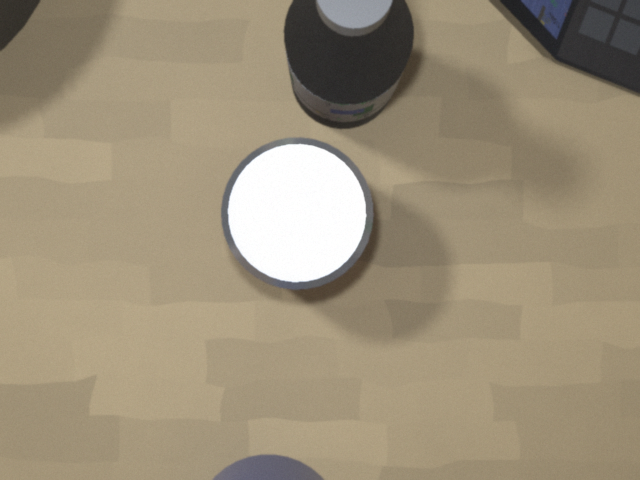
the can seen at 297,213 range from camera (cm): 57.8
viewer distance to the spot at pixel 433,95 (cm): 68.9
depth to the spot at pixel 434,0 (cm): 69.0
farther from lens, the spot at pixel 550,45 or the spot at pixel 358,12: spot at pixel 550,45
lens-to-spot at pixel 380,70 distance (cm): 53.4
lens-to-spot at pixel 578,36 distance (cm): 67.7
